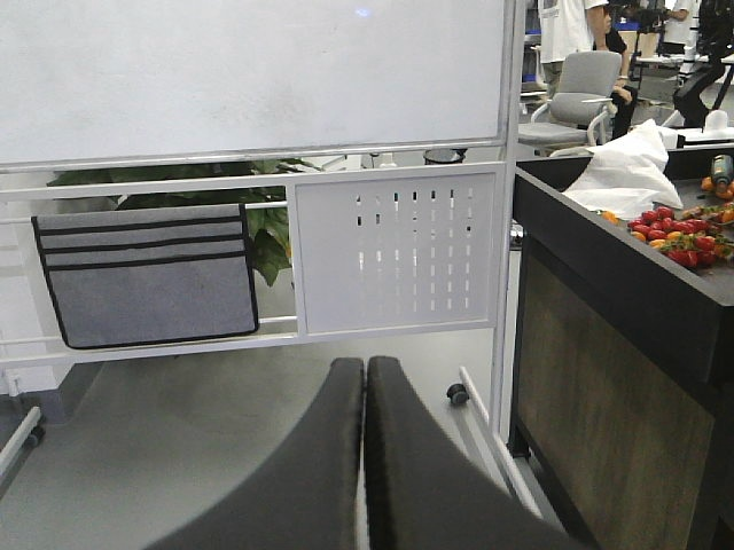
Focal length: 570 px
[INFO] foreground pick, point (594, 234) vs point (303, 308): point (594, 234)
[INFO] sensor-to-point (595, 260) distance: 0.88 m
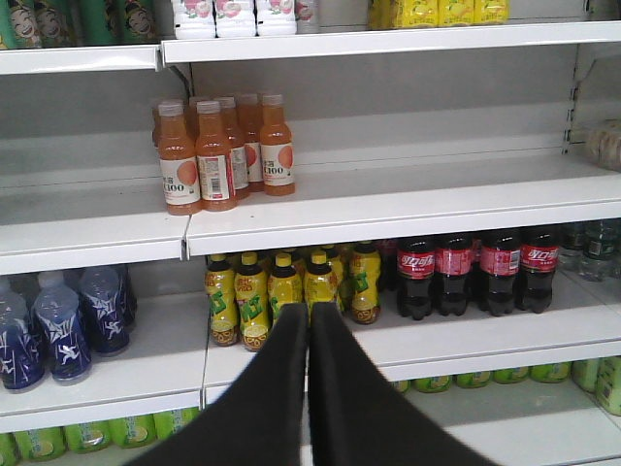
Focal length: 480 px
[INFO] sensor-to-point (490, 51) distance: 1.08 m
